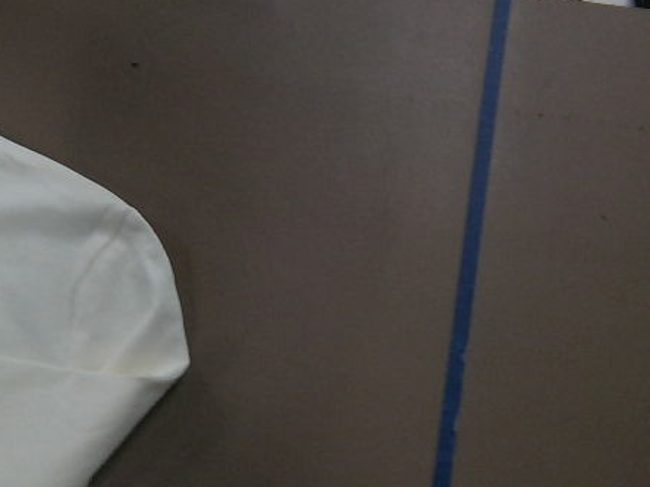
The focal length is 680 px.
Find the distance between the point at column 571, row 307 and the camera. About 0.393 meters.
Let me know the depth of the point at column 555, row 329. About 0.390 meters.
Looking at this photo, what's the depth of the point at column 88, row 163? About 0.399 meters.
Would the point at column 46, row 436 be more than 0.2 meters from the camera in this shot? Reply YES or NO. YES.
